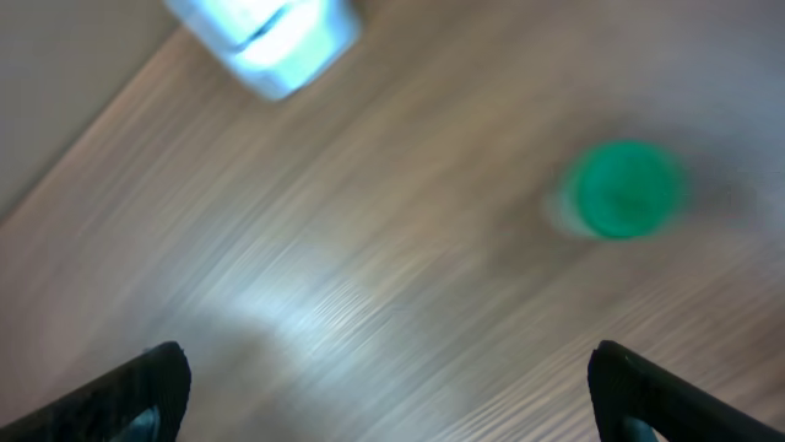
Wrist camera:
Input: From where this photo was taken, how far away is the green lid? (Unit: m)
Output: ~0.238 meters
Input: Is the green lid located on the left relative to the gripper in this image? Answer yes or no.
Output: no
